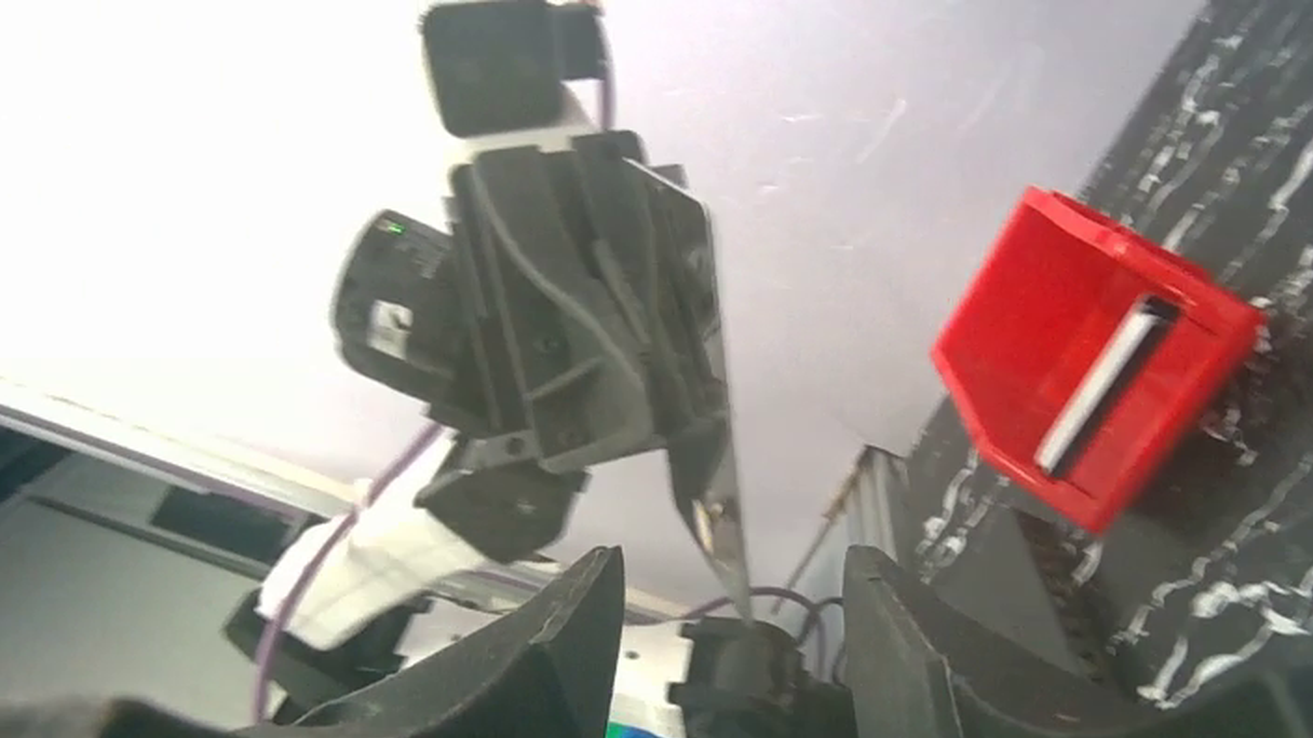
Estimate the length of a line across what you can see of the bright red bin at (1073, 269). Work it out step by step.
Real span ≈ 12.5 cm
Edge pixels: (1002, 470), (1156, 246)
Span in the image = √((1156 − 1002)² + (470 − 246)²) = 272 px
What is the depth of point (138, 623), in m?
2.551
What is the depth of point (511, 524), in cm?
37.9
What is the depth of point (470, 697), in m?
0.077
